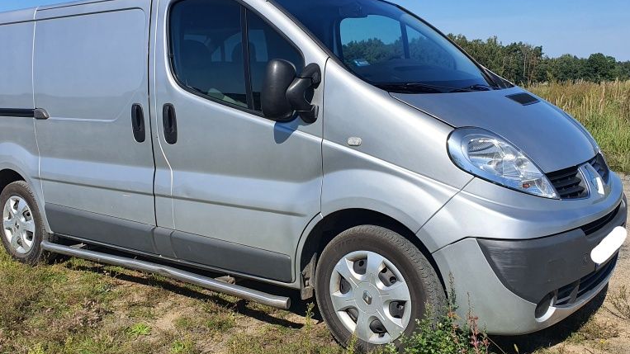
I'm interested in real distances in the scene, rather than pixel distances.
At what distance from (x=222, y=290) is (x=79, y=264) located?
7.33 feet

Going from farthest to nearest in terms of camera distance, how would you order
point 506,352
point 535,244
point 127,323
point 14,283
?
point 14,283 > point 127,323 > point 506,352 > point 535,244

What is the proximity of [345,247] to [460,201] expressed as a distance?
0.69 metres

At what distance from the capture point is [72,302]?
4682mm

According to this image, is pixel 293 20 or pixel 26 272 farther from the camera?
pixel 26 272

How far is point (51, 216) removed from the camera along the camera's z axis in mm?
5214

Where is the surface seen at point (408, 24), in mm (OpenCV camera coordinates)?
(662, -1086, 4567)

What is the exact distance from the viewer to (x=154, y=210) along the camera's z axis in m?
4.38

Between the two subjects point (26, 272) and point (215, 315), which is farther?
point (26, 272)

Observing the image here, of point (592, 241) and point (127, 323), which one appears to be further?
point (127, 323)

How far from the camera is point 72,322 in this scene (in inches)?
162

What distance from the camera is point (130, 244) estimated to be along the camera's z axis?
15.2 feet

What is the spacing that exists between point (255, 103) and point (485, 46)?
1558 centimetres

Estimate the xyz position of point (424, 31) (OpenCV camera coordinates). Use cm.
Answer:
(79, -105, 463)

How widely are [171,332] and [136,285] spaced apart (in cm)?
111

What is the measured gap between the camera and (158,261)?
503 centimetres

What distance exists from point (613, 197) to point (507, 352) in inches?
41.8

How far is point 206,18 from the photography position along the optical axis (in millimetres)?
4109

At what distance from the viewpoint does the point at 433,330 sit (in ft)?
10.3

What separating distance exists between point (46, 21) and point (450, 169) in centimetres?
367

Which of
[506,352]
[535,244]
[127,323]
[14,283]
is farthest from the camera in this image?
[14,283]

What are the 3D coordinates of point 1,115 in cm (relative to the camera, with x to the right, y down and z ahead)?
(-276, -54, 553)

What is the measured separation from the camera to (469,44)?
18.7 m
